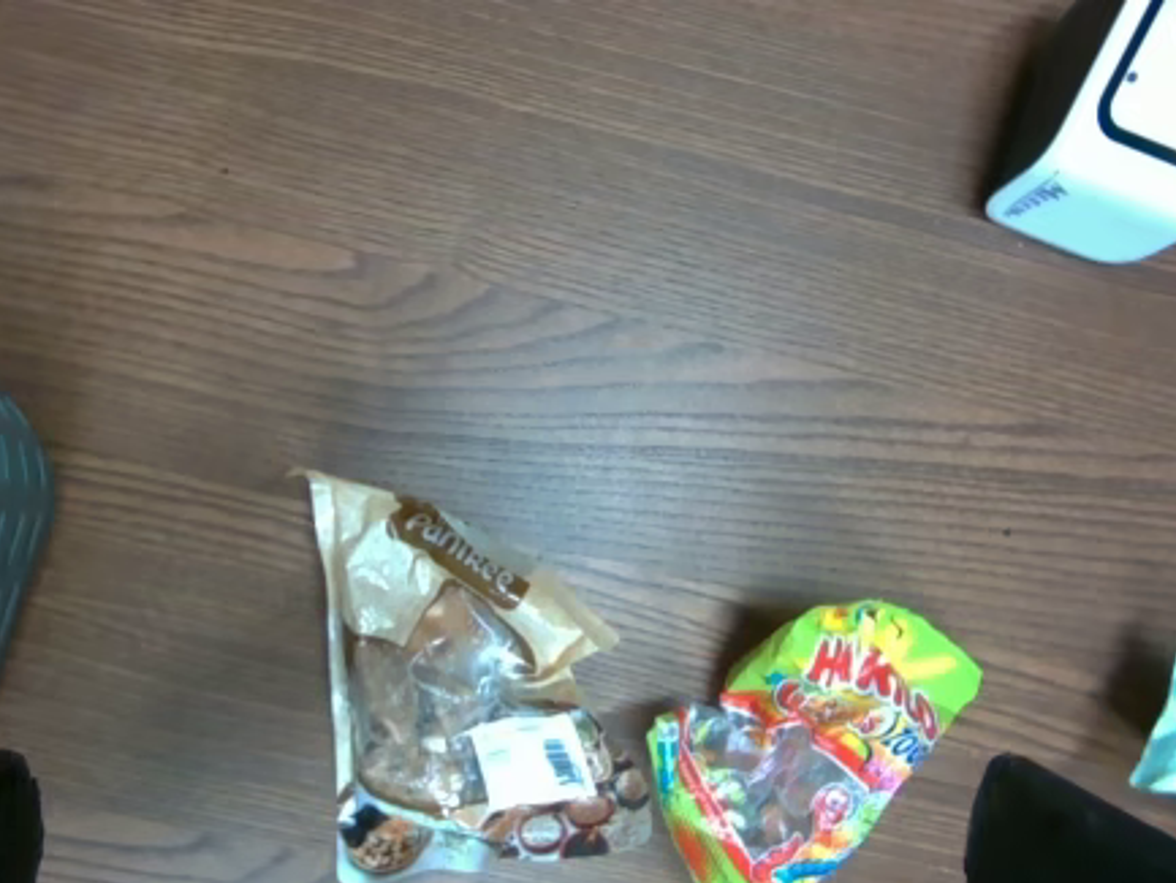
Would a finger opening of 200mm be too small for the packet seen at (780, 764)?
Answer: No
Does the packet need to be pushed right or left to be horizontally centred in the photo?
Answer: Left
